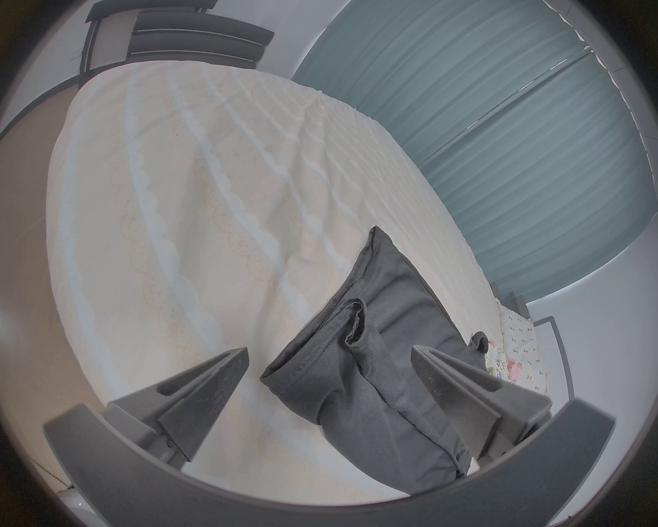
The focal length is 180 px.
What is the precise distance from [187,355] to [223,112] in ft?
1.03

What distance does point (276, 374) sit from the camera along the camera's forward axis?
0.11 metres

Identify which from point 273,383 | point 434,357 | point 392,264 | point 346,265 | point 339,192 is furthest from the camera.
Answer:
point 339,192

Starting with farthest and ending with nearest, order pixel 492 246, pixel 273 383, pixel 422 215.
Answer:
pixel 492 246 → pixel 422 215 → pixel 273 383

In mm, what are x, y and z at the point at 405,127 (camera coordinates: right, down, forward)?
(646, -1136, 1193)

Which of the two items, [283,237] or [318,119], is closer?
[283,237]

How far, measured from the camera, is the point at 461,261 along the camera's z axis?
0.67 metres

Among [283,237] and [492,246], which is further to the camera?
[492,246]

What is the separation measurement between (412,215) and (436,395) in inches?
18.78

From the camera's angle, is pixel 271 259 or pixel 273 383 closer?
pixel 273 383

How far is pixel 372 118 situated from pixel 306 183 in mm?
1657

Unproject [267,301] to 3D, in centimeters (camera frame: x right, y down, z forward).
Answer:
(-4.8, 3.0, 13.7)

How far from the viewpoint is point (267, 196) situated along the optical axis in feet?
0.59

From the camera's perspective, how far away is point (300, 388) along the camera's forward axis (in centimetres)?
11.2

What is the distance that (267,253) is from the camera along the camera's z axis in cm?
15.4

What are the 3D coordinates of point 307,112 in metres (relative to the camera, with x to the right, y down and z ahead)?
(-0.052, -0.377, 0.363)

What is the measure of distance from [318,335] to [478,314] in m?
0.73

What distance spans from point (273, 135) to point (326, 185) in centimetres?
12.1

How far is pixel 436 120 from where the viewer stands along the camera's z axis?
1026 millimetres

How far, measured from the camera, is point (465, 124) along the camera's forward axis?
92.0cm

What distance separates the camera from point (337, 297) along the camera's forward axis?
0.18 m

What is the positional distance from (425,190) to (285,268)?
892 millimetres

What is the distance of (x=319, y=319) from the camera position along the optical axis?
155 millimetres
